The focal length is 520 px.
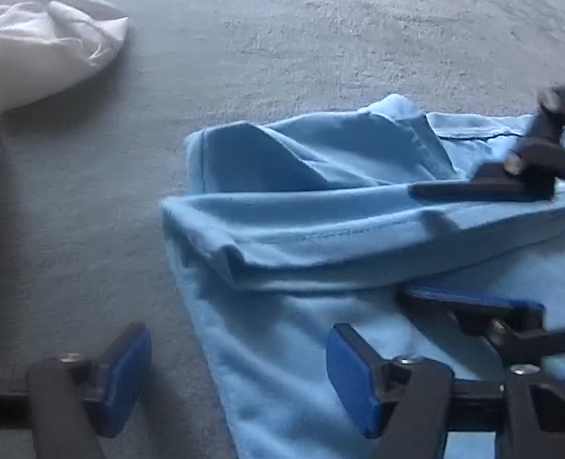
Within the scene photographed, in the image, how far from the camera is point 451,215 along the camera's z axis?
21.5 cm

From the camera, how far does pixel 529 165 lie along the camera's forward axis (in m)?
0.172

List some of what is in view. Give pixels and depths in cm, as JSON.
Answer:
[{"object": "white garment", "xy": [37, 25], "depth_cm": 24.3}, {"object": "light blue garment", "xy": [340, 215], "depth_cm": 20.9}]

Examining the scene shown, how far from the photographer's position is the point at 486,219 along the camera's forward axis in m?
0.228

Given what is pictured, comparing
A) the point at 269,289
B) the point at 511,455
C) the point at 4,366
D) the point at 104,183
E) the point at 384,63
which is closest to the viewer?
the point at 511,455

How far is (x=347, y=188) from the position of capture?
23.6 centimetres

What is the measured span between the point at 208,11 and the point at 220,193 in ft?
0.639

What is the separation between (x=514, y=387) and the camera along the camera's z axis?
8.7 centimetres

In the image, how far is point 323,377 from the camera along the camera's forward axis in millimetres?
168

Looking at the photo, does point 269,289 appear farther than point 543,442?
Yes

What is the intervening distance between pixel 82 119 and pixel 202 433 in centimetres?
15.8

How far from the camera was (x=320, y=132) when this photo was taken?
25.4 cm

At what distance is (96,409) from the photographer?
0.089 m

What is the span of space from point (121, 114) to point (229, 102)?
0.060 meters

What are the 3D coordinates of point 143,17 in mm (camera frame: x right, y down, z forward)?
(-89, -137, 310)

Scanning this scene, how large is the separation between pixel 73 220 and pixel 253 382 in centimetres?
9.8

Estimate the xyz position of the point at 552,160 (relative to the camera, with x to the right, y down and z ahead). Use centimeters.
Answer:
(9.5, -2.3, 16.5)

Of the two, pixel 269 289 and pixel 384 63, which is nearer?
pixel 269 289
